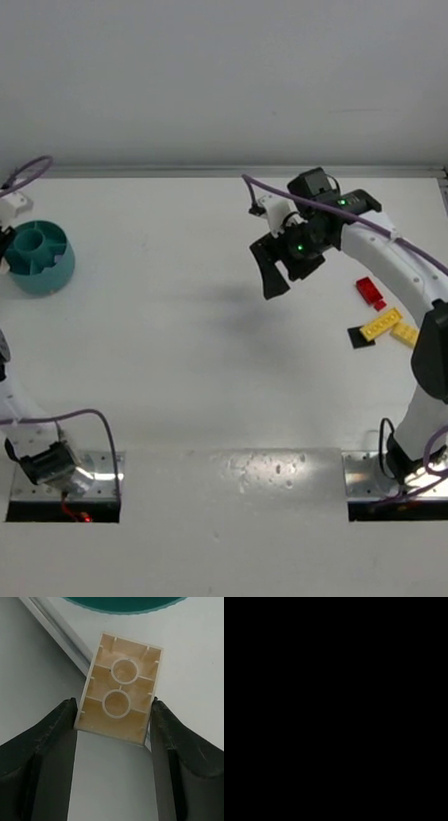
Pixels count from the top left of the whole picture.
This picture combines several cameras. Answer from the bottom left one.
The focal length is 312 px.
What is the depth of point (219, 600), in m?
0.271
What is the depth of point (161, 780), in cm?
9.6
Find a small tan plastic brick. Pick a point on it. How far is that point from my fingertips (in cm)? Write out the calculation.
Where the fingertips would meet: at (113, 707), depth ~ 14.9 cm
Small tan plastic brick: at (118, 686), depth ~ 14.3 cm
Forward = object depth - fingertip depth = 14.3 - 14.9 = -0.6 cm
Right of the fingertips ~ 0.3 cm
Down from the fingertips ~ -1.0 cm
Total distance = sqrt(forward**2 + right**2 + down**2) = sqrt((-0.6)**2 + 0.3**2 + (-1.0)**2) = 1.2 cm
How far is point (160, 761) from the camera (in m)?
0.098
